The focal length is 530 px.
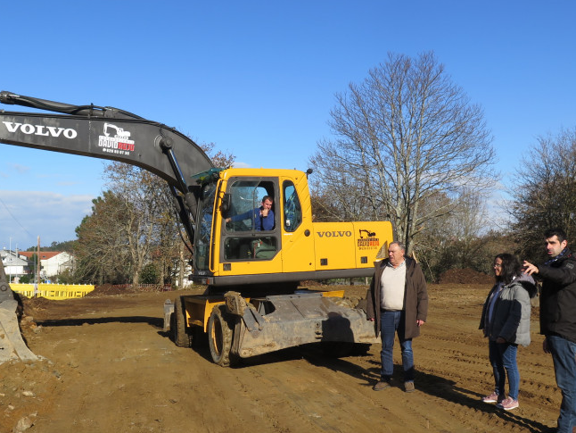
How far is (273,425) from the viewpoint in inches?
205

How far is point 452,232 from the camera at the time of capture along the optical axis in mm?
38145

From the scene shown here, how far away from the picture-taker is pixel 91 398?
6.11 meters

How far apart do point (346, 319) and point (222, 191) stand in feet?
8.73

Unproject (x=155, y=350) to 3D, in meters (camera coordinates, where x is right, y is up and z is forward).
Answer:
(-2.37, -2.40, 9.27)

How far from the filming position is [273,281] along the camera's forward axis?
26.6 ft

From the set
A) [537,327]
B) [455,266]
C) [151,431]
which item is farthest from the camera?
[455,266]

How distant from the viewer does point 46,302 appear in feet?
62.7

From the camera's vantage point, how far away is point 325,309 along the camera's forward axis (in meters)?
8.12

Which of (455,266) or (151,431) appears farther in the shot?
(455,266)

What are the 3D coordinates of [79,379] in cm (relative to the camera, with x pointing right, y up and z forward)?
(-284, -223, 698)

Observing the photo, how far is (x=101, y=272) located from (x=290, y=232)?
30.6 m

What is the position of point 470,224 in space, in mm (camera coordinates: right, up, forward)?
(14981, -726, 45032)

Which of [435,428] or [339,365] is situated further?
[339,365]

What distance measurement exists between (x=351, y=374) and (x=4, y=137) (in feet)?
20.5

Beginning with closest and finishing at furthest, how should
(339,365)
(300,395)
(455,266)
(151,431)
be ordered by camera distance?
1. (151,431)
2. (300,395)
3. (339,365)
4. (455,266)

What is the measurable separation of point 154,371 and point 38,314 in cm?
1036

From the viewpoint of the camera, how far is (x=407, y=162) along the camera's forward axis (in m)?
26.5

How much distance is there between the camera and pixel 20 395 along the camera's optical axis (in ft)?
19.6

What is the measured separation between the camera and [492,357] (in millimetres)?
5642

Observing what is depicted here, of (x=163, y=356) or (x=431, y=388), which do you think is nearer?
(x=431, y=388)

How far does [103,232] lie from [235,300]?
2635 cm

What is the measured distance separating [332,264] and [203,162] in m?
3.06
